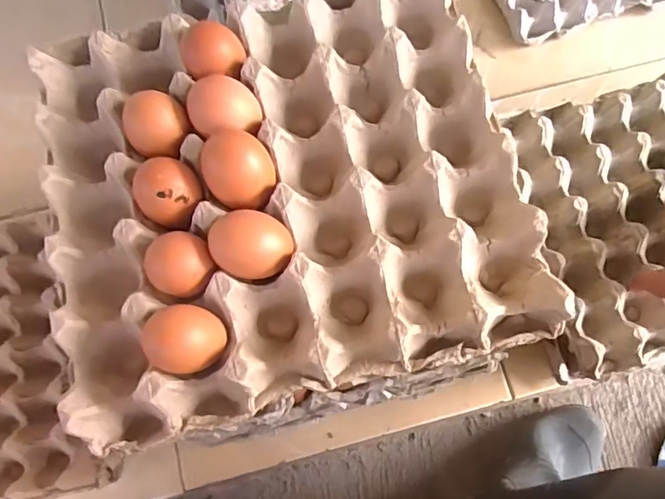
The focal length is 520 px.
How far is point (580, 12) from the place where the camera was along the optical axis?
74.3 cm

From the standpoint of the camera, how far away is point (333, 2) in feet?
1.41

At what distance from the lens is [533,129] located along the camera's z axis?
22.37 inches

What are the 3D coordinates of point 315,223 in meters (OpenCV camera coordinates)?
(-0.010, -0.015, 0.360)

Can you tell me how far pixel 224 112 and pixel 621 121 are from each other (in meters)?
0.45

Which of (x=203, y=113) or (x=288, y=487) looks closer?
(x=203, y=113)

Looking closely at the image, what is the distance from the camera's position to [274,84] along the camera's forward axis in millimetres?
385

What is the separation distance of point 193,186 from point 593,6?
0.67 m

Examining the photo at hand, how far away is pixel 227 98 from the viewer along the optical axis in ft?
1.19

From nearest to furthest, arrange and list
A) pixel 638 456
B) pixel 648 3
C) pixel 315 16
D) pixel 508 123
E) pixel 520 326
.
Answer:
pixel 520 326 → pixel 315 16 → pixel 508 123 → pixel 638 456 → pixel 648 3

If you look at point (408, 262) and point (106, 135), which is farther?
point (106, 135)

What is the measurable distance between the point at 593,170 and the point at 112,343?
1.627 ft

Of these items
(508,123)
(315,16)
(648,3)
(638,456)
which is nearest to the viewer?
(315,16)

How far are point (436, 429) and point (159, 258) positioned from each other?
1.654 ft

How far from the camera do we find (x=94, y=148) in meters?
0.40

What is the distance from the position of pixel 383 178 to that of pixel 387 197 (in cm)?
3.7

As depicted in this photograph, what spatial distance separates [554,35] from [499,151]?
52.7 centimetres

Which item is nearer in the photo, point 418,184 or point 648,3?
point 418,184

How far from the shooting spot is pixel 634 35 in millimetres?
760

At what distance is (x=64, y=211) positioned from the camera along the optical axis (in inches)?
14.44

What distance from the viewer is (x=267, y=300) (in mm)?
344

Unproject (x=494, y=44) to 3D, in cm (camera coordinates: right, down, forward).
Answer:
(23.9, -29.3, 77.5)

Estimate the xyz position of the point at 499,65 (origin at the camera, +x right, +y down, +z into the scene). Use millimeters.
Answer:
(246, -260, 765)
